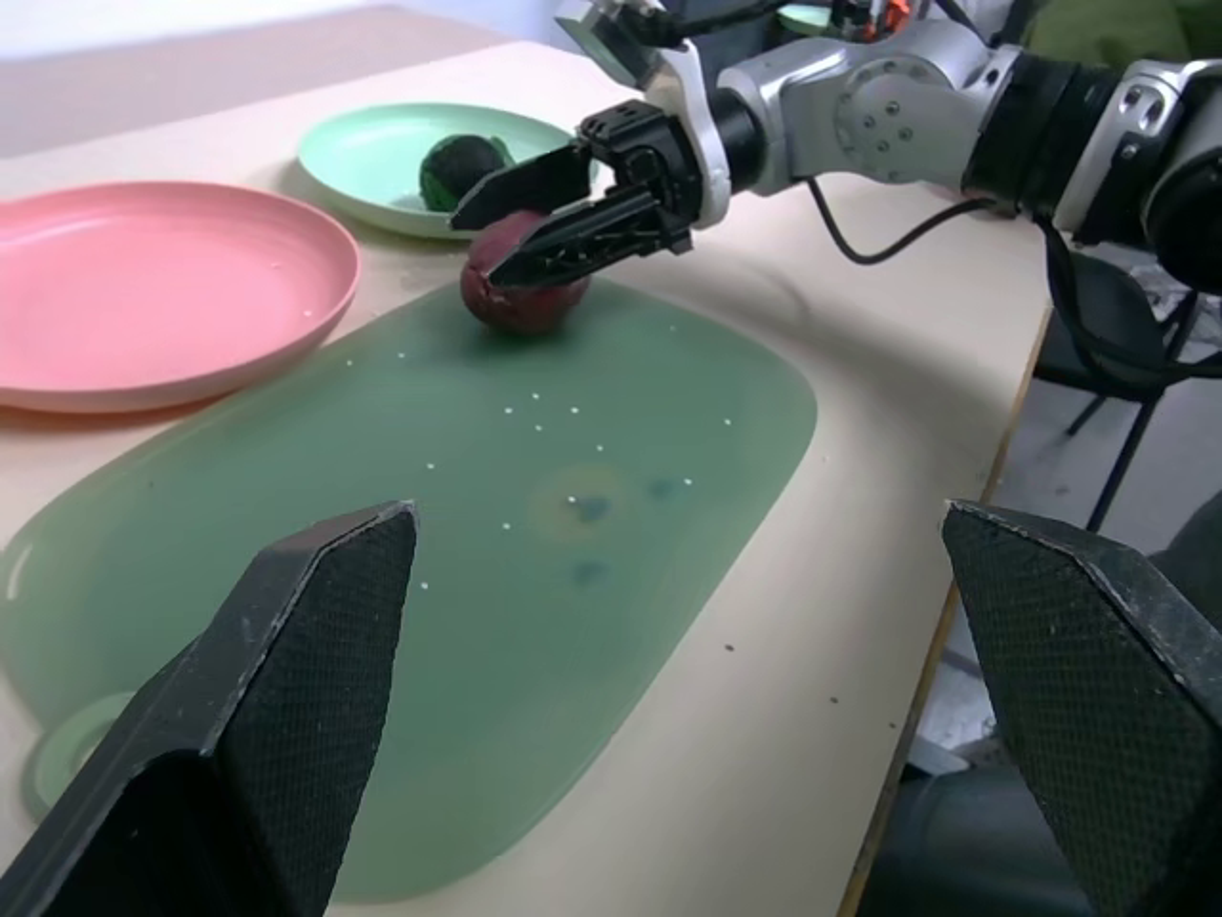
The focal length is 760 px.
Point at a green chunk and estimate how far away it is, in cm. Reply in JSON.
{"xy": [455, 170], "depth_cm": 41.3}
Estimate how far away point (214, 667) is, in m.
0.062
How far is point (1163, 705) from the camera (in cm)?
6.2
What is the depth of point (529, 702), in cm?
22.2
